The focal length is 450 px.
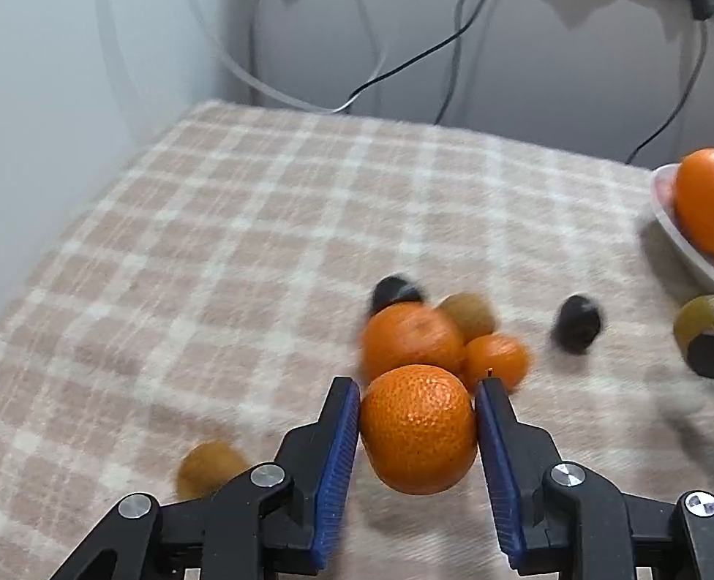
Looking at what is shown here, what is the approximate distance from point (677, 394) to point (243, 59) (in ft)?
1.75

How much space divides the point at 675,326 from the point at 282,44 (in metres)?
0.50

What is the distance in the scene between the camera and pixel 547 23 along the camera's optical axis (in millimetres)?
397

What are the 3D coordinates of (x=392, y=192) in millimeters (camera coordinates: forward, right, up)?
(281, 22, 62)

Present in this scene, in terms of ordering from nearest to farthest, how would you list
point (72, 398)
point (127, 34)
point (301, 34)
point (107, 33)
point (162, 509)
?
point (162, 509), point (72, 398), point (107, 33), point (127, 34), point (301, 34)

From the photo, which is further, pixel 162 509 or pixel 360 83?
pixel 360 83

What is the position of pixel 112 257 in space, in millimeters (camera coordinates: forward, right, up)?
(229, -140, 17)

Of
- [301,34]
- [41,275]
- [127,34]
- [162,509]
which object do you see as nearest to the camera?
[162,509]

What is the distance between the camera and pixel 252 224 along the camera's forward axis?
254 millimetres

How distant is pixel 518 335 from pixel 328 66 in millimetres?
418

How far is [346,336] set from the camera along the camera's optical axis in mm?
199

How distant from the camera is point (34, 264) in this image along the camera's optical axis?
0.22m

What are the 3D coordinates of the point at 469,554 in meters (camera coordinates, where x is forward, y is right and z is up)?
(0.130, 0.035, -0.090)

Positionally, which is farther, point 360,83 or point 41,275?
point 360,83

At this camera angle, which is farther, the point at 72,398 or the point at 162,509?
the point at 72,398

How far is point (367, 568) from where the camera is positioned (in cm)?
12.7

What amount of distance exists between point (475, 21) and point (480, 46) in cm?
3.1

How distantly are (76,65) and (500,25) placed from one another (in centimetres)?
41.4

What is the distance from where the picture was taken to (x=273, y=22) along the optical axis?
45.5 cm

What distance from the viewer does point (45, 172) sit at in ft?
0.73

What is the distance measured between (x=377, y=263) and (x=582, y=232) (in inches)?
5.40

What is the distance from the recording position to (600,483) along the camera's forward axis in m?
0.07

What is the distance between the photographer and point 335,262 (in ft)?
0.77
